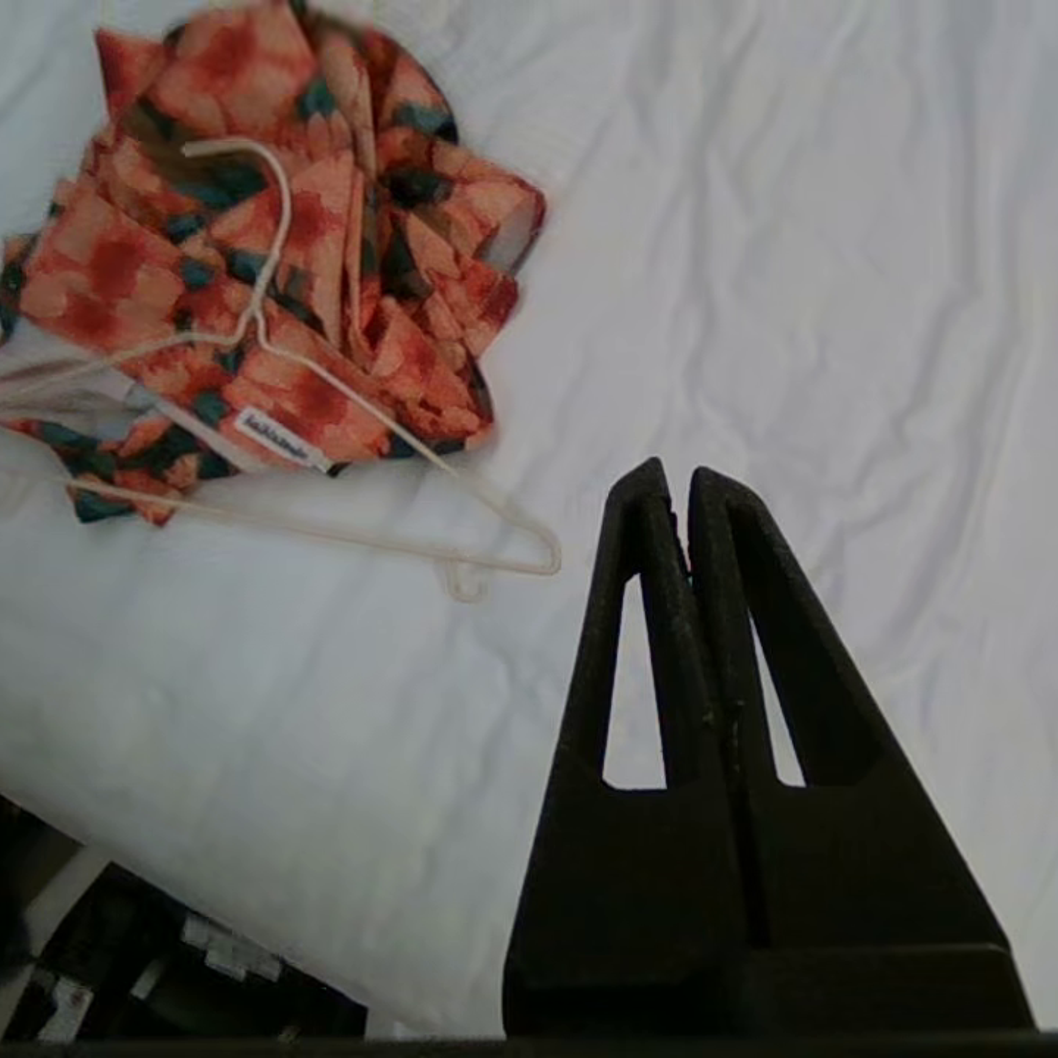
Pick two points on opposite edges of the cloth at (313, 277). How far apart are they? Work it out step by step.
True size ≈ 28.3 cm
Opposite edges: (53, 201), (496, 332)
Apparent size = √((496 − 53)² + (332 − 201)²) = 462 px
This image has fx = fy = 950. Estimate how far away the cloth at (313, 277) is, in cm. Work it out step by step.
Depth = focal length × true size ÷ apparent size = 950 × 28.3 ÷ 462 = 58.2 cm
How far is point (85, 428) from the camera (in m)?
0.587
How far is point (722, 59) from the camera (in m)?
0.636
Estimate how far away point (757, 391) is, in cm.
60.6
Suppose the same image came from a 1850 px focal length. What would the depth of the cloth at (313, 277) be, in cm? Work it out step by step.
Depth = focal length × true size ÷ apparent size = 1850 × 28.3 ÷ 462 = 113.3 cm
